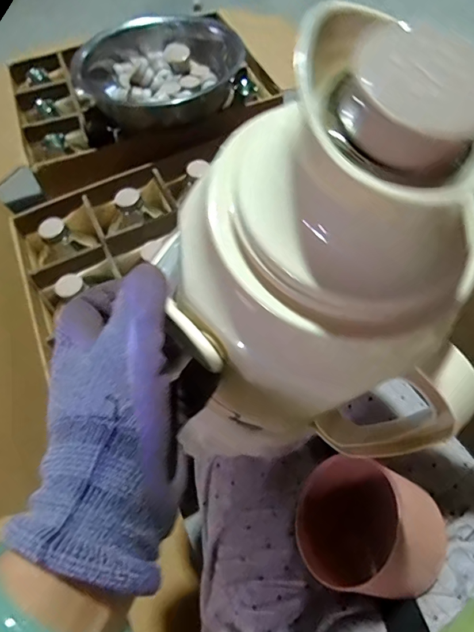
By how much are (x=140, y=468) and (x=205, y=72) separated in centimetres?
98.2

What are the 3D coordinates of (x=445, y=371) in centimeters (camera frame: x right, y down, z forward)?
(9.9, 2.6, 20.4)

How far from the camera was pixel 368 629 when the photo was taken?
1.179ft

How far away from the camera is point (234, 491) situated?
43.7 centimetres

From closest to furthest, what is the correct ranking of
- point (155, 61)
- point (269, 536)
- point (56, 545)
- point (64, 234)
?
1. point (56, 545)
2. point (269, 536)
3. point (64, 234)
4. point (155, 61)

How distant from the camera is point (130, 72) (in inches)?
37.22

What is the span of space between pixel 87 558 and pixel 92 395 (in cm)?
5.7

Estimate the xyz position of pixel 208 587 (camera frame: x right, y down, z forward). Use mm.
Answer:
(-30, 284, 449)

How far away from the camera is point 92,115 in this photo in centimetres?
97.8

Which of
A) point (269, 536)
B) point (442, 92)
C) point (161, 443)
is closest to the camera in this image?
point (442, 92)

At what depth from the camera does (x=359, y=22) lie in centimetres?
14.2

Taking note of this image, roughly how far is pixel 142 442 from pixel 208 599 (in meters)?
0.37

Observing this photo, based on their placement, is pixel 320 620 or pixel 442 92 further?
pixel 320 620

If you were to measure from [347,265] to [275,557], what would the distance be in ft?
1.15

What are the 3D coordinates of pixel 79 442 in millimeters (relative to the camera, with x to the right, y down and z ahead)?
(-60, 49, 165)

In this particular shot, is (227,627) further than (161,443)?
Yes

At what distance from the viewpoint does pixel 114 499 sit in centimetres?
15.8

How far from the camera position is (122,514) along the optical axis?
160 mm

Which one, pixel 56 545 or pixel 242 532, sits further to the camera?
pixel 242 532

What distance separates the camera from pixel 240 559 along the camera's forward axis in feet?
1.36

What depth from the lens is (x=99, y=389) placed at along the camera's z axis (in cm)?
17.3

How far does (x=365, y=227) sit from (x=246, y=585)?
38.9cm

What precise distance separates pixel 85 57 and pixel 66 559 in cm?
94.9
